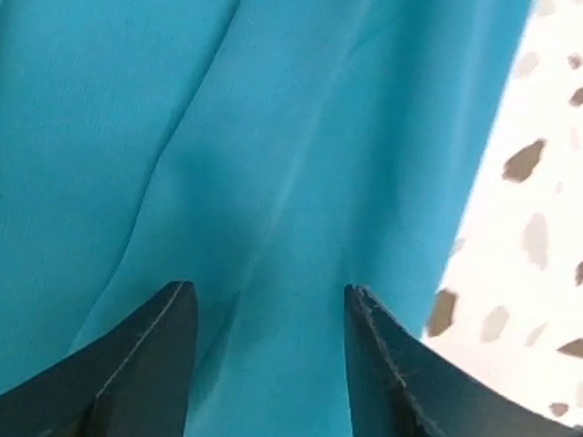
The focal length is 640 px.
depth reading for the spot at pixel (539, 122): 20.7 centimetres
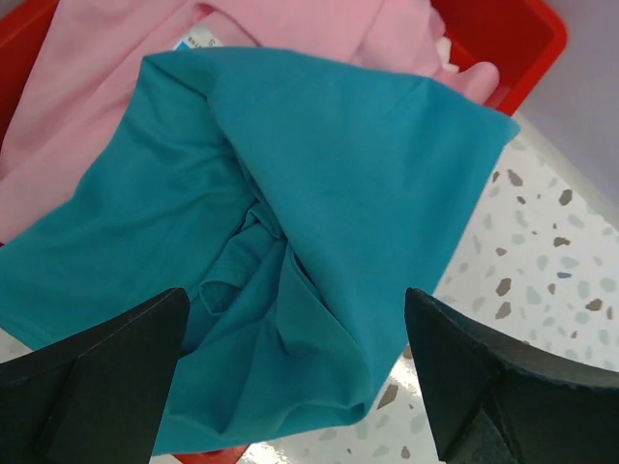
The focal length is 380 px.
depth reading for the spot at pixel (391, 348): 21.9 centimetres
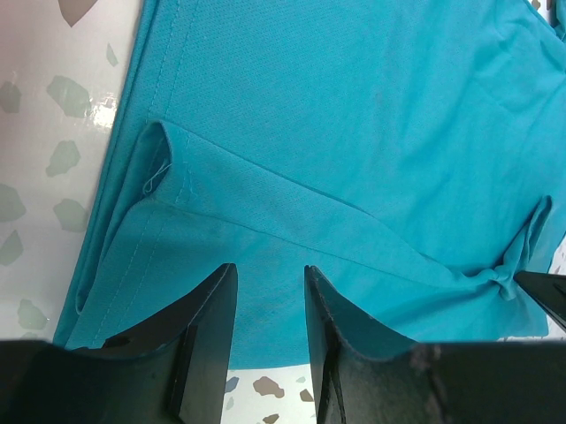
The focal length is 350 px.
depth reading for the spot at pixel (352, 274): 25.2 centimetres
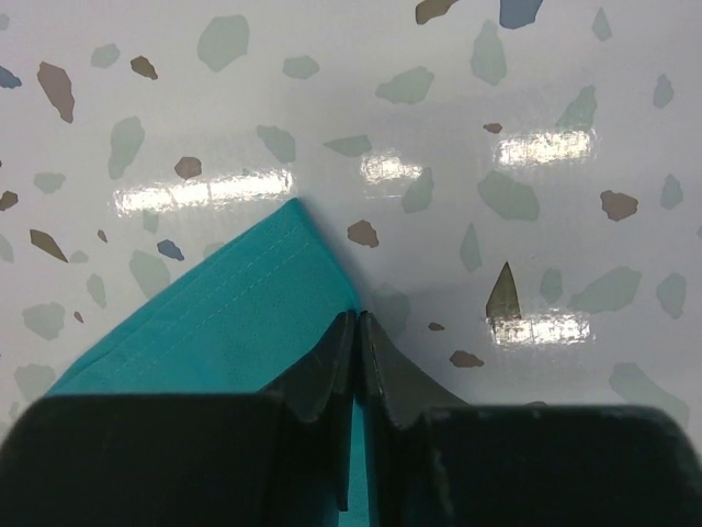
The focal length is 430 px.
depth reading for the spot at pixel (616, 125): 12.4 centimetres
